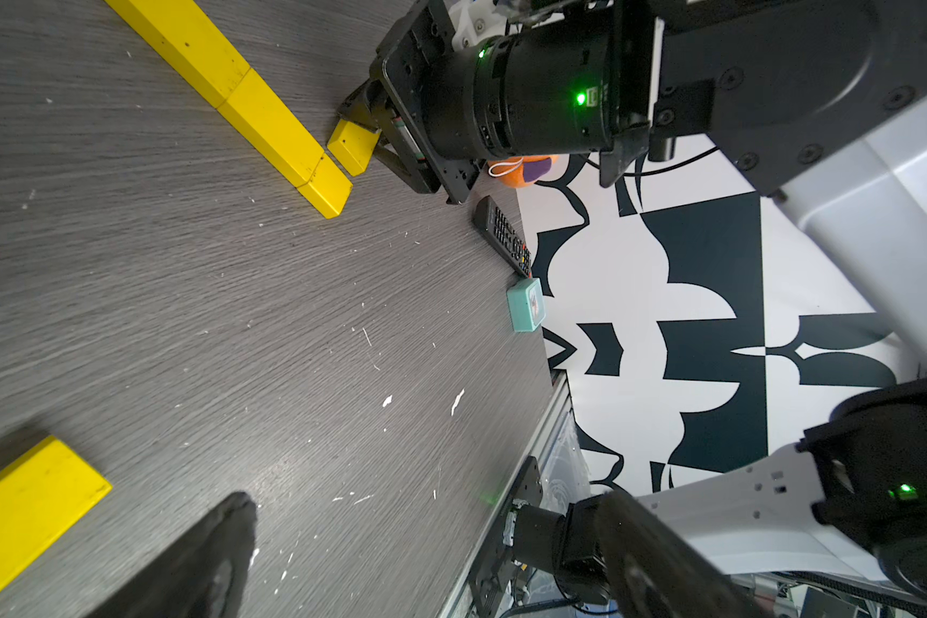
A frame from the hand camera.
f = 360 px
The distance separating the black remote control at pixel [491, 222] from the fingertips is 39.2 cm.
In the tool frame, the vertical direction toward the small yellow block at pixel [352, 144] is up.
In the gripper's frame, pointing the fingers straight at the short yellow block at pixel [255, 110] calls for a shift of 9.9 cm to the left and 9.0 cm up.
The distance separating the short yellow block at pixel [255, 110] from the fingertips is 22.6 cm.
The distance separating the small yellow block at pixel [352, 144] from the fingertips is 25.2 cm.
